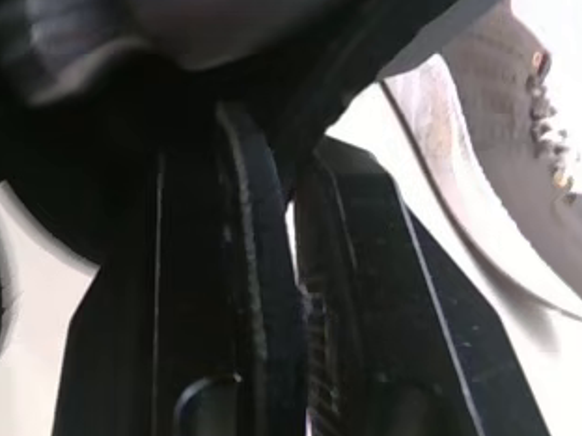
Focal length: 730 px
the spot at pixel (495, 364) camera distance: 6.4 cm
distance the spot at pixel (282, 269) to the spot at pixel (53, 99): 5.0 cm
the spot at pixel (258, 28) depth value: 7.5 cm
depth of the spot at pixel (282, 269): 6.5 cm
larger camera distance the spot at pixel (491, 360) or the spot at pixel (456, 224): the spot at pixel (456, 224)
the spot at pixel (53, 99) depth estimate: 9.7 cm
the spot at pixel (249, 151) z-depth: 7.2 cm
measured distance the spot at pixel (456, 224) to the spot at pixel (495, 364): 38.6 cm
